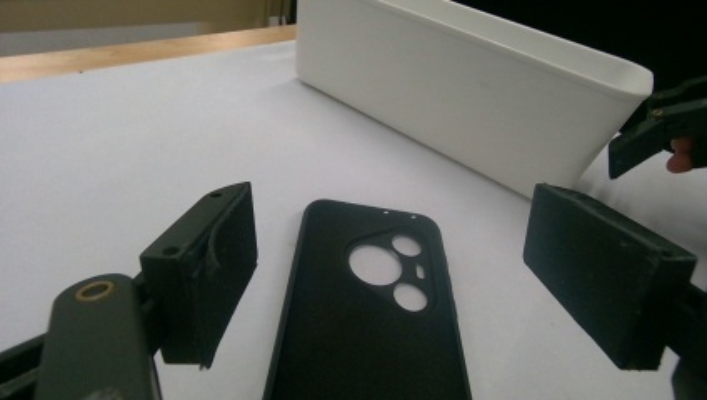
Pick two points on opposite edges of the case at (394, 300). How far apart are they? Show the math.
True size ≈ 8.2 cm
Edge pixels: (285, 300), (454, 300)
Apparent size = 454 - 285 = 169 px
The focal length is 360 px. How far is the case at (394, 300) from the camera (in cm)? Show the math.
Distance = focal length × true size / apparent size = 360 × 8.2 / 169 = 17.5 cm
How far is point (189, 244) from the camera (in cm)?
6.8
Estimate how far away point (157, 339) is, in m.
0.065
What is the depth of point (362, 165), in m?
0.265
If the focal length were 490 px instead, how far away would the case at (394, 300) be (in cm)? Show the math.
Distance = focal length × true size / apparent size = 490 × 8.2 / 169 = 23.8 cm
